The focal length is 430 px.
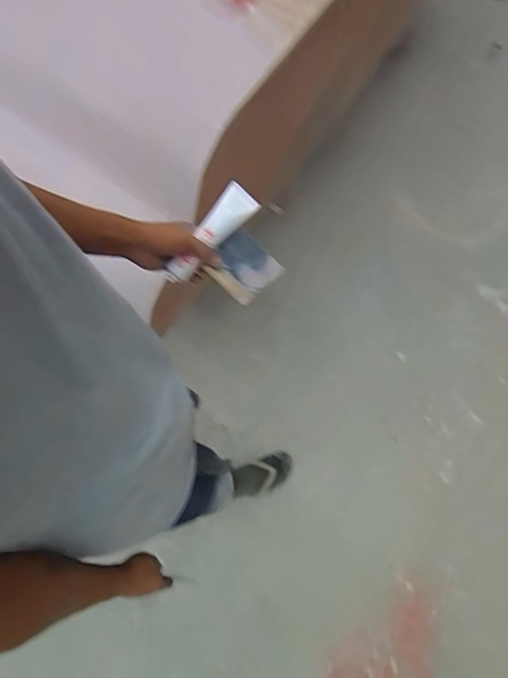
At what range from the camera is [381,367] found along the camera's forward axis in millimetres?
1469

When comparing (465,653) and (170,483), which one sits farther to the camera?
(465,653)

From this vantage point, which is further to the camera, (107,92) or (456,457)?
(456,457)

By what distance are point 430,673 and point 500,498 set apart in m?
0.553

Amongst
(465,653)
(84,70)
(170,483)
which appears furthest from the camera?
(465,653)

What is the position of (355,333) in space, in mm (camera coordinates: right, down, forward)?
(349, -12, 1497)

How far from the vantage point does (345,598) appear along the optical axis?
50.21 inches

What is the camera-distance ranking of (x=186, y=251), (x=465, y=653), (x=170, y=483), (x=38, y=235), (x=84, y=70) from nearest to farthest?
1. (x=38, y=235)
2. (x=170, y=483)
3. (x=186, y=251)
4. (x=84, y=70)
5. (x=465, y=653)

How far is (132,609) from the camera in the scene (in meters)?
1.291

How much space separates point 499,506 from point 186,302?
47.13 inches

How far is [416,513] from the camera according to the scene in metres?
1.329

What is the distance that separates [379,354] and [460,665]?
0.931 m

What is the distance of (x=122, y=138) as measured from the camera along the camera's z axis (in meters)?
0.790

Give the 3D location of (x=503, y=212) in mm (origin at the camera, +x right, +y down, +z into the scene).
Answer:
(935, -465, 1687)

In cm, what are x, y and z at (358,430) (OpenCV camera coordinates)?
(34.9, 30.9, 142.7)

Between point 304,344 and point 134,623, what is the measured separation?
3.474 ft

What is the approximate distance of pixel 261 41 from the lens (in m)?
0.809

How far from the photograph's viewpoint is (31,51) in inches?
28.93

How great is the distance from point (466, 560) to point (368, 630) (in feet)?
1.195

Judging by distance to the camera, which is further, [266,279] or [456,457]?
[456,457]

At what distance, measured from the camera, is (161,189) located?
82.3 cm

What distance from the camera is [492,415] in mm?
1400

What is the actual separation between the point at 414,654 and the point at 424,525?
1.181 feet
